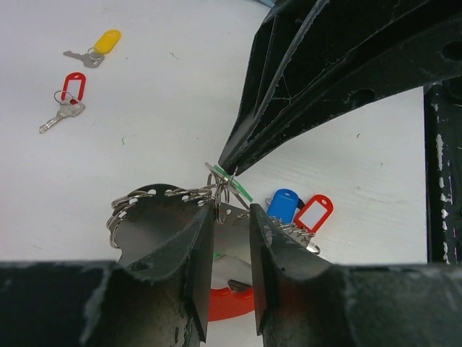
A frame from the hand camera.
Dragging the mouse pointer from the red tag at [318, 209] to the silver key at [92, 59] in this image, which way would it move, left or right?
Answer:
left
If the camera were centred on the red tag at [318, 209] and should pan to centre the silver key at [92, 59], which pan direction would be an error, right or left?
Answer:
right
